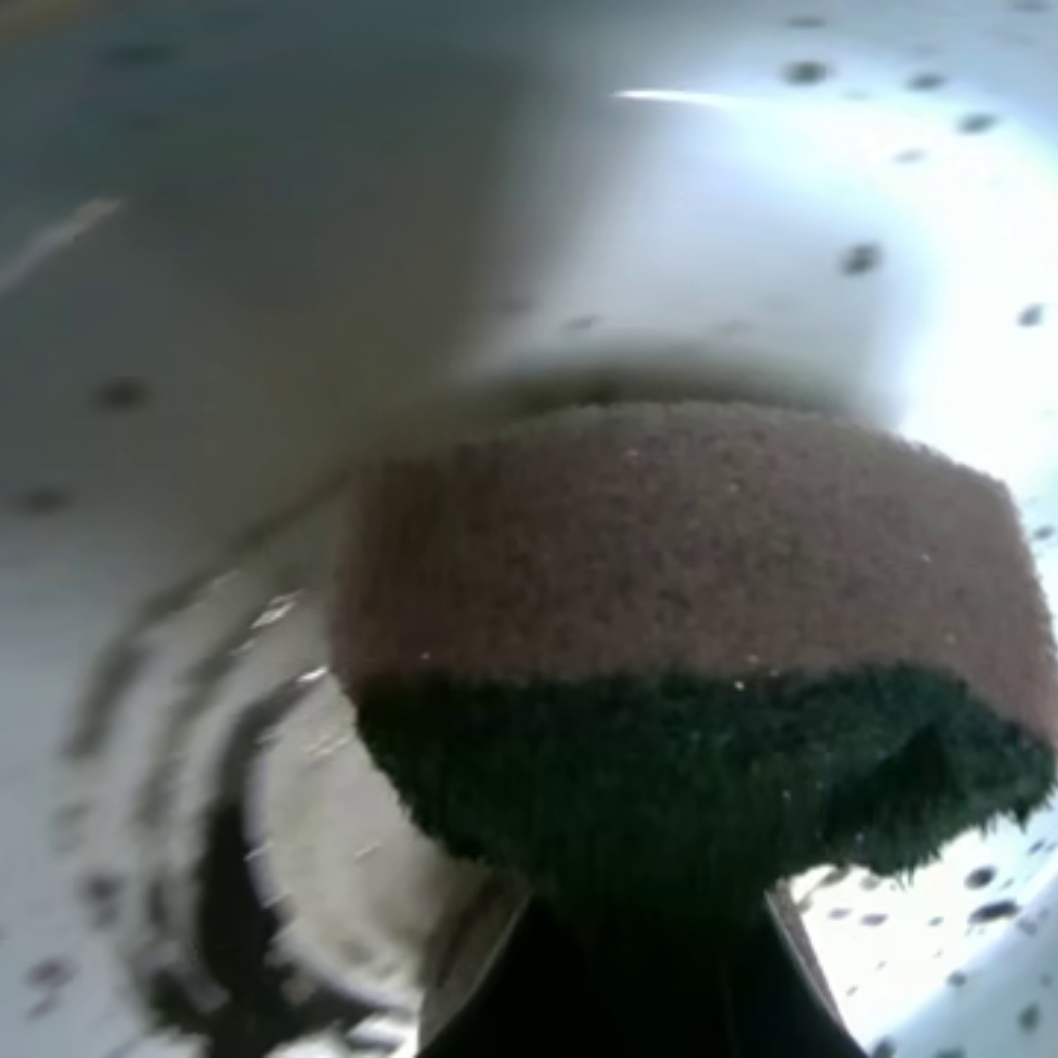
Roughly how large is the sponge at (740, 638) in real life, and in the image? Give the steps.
Real size ≈ 5.4 cm
Endpoints: (367, 744), (1029, 557)
Apparent size = √((1029 − 367)² + (744 − 557)²) = 688 px
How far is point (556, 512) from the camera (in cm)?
6.8
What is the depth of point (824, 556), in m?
0.068
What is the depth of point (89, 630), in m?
0.086
